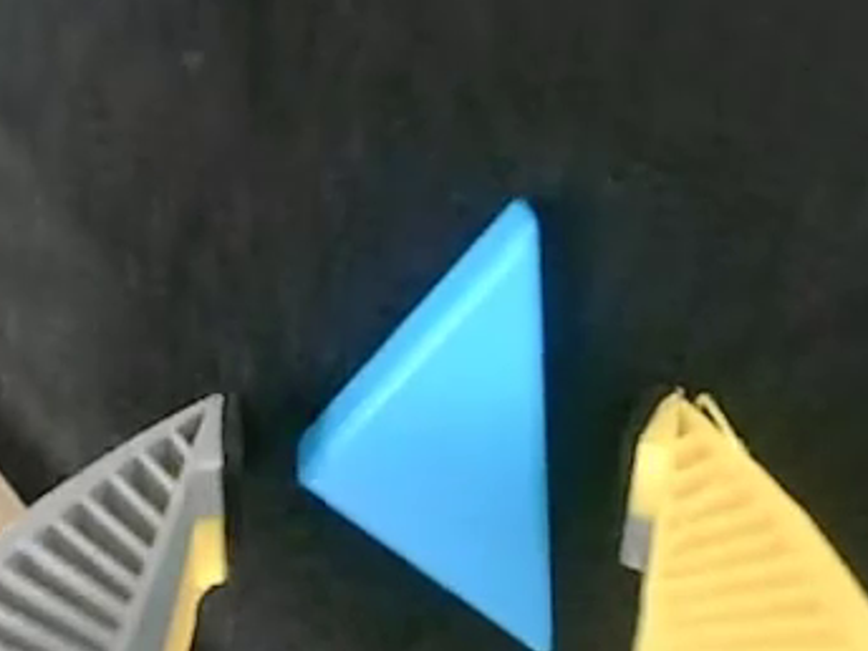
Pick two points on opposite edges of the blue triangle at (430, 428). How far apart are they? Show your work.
Physical size ~ 2.4 cm
Opposite edges: (305, 433), (547, 425)
Size in the image = sqrt((547 - 305)**2 + (433 - 425)**2) = 242 px
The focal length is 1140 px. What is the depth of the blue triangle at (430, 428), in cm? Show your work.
Distance = focal length * physical size / size in the image = 1140 * 2.4 / 242 = 11.3 cm
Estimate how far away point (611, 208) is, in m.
0.109
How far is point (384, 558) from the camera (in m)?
0.122
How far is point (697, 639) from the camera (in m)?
0.090
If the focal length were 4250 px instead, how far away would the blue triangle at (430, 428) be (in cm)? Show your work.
Distance = focal length * physical size / size in the image = 4250 * 2.4 / 242 = 42.1 cm
